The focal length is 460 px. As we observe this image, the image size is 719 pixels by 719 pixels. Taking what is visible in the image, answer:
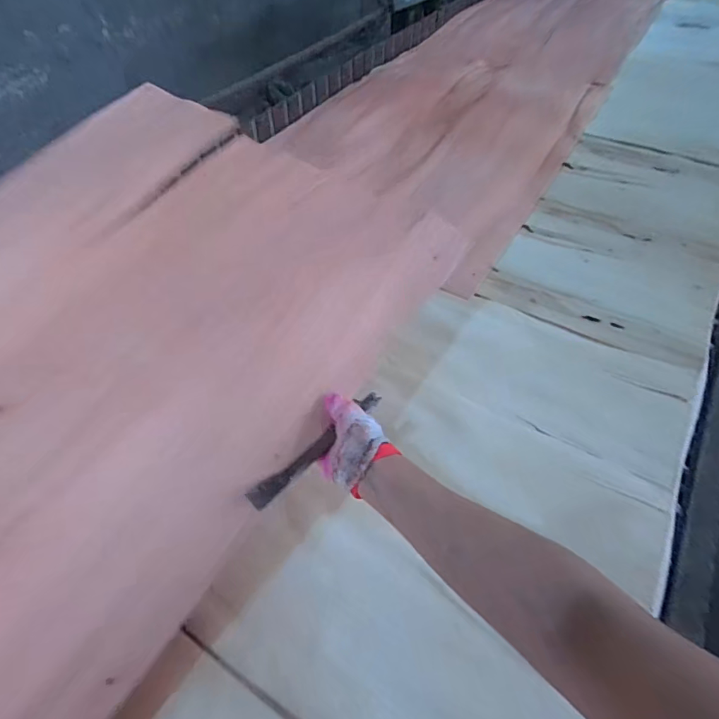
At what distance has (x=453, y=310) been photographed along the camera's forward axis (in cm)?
98.4

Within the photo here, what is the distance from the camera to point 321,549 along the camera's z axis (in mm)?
668

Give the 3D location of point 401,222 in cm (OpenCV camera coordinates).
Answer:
(7.1, -23.2, 78.1)

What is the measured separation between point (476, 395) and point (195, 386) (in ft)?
1.603

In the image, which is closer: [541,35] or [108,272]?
[108,272]

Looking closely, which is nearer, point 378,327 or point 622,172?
point 378,327

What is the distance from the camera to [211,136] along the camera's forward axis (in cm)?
89.7

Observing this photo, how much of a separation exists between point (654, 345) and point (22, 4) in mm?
2645

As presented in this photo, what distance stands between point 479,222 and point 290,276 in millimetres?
540

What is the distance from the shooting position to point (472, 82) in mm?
1630

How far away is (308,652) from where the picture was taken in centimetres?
60.1

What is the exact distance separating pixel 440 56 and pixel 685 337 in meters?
1.542

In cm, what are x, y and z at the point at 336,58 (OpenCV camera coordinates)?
(-8.1, -105.6, 161.6)

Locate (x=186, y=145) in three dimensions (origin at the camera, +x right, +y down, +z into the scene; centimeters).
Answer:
(-33.1, -41.1, 88.3)

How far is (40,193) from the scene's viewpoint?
0.830 metres

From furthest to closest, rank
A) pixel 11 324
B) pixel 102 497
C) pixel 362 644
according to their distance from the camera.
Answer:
pixel 11 324 → pixel 362 644 → pixel 102 497

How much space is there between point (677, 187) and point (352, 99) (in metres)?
1.028

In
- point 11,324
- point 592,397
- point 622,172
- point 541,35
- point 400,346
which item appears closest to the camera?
point 11,324

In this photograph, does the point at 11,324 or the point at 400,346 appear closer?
the point at 11,324

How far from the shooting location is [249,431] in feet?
1.943

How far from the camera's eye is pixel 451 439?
2.632ft

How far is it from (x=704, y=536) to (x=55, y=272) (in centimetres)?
109.1

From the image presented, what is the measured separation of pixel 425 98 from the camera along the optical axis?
1552 mm
